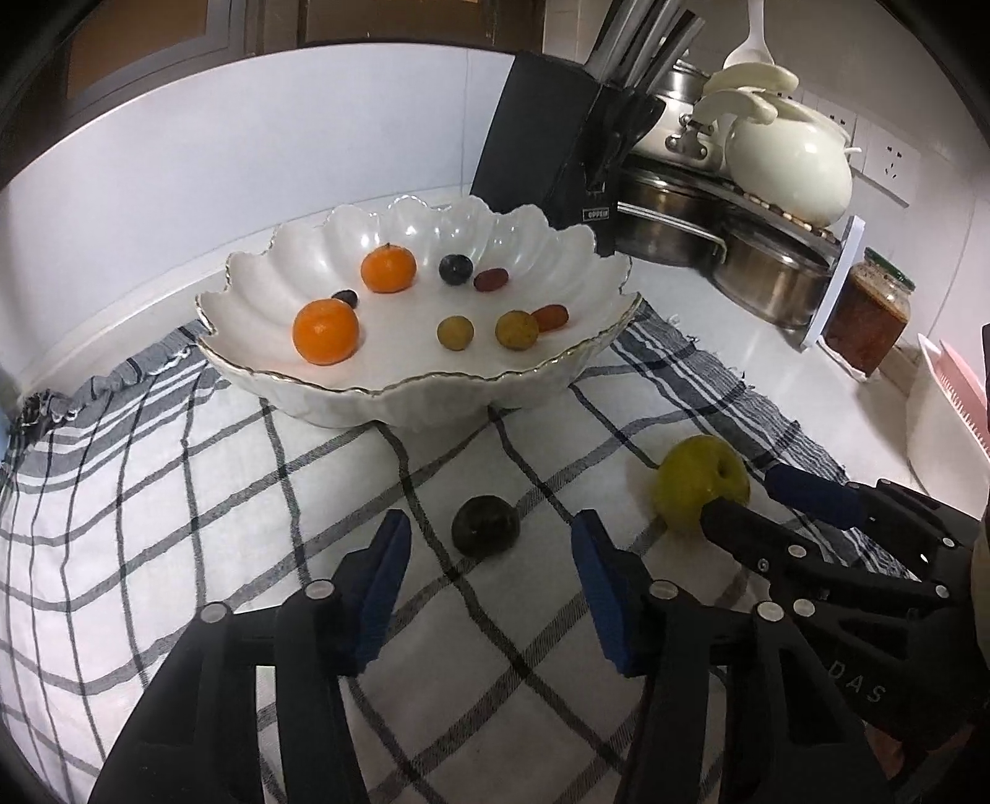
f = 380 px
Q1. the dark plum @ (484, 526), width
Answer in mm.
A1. Just about 27 millimeters.

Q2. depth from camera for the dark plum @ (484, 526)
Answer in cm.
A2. Roughly 14.8 centimeters.

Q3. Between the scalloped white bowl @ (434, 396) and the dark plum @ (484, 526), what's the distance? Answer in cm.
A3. Approximately 5.5 centimeters.

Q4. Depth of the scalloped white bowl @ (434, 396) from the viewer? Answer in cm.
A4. It's 13.9 centimeters away.

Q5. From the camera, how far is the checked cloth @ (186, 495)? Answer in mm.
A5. It's 161 millimeters away.

